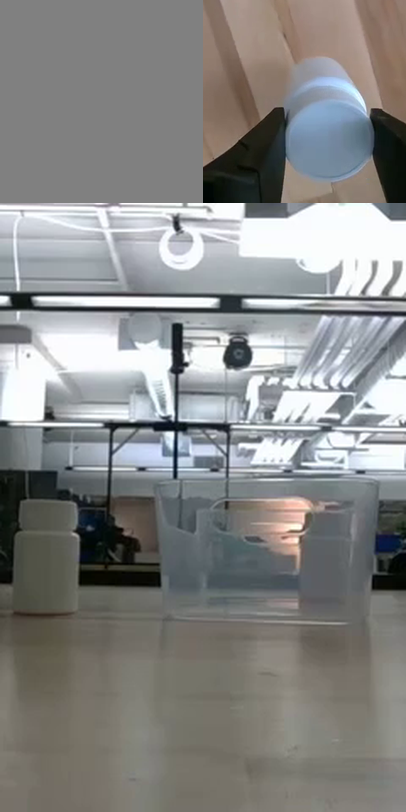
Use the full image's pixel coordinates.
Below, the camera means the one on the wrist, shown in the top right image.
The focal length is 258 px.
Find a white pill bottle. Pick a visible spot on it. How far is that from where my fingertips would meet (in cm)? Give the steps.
Where the fingertips would meet: at (332, 118), depth ≈ 10.9 cm
White pill bottle: at (323, 109), depth ≈ 9.3 cm
Ahead = object depth - fingertip depth = 9.3 - 10.9 = -1.6 cm
Right of the fingertips ≈ -0.5 cm
Down from the fingertips ≈ -0.6 cm
Distance = √(ahead² + right² + down²) = √((-1.6)² + (-0.5)² + (-0.6)²) = 1.8 cm
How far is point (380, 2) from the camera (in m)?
0.18
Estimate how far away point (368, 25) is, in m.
0.18
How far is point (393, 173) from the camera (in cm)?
8.0
